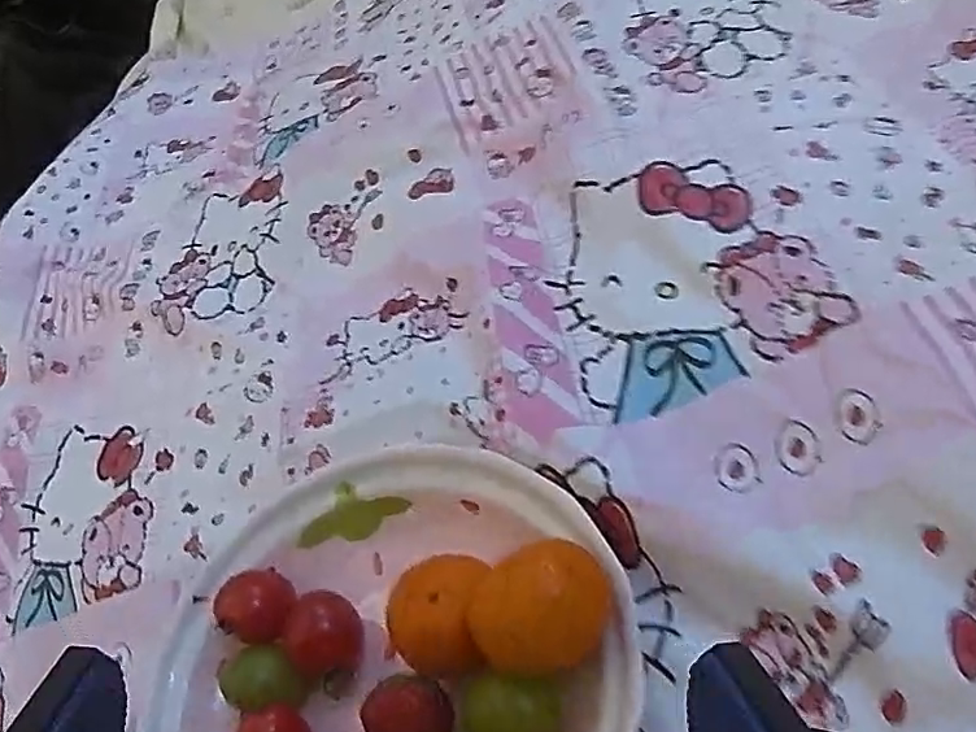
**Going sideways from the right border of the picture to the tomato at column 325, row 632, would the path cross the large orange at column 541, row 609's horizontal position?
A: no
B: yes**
B

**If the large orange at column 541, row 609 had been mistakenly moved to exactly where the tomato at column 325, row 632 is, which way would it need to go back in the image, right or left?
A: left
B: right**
B

